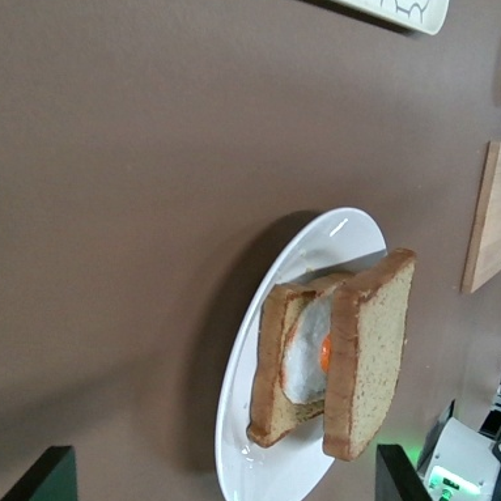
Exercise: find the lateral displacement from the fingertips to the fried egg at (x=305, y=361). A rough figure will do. right: 4cm
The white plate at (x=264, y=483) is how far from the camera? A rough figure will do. approximately 35cm
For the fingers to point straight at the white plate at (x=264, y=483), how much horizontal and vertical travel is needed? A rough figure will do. right: 1cm; down: 10cm
